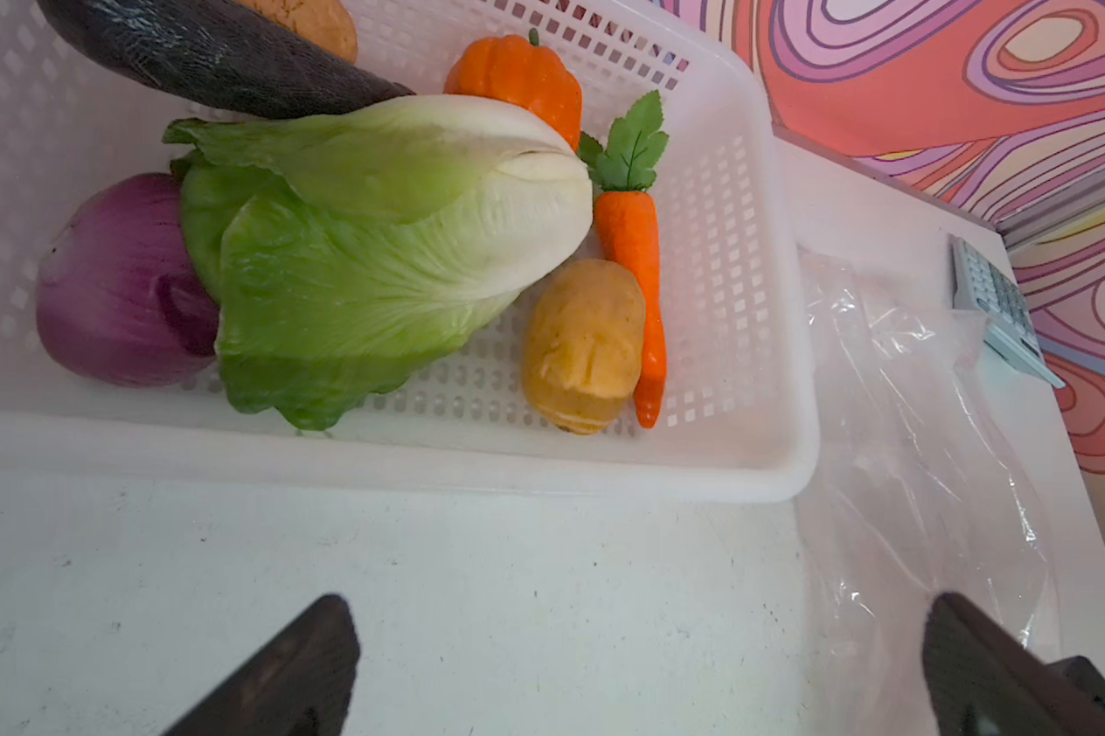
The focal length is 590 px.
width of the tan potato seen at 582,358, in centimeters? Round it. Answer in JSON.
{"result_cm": 6}

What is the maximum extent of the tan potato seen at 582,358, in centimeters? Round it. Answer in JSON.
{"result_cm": 9}

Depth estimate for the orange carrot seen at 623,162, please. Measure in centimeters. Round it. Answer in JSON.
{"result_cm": 38}

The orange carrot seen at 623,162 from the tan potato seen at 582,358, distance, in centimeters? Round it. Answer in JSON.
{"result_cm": 14}

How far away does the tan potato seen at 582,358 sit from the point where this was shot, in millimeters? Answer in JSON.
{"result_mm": 289}

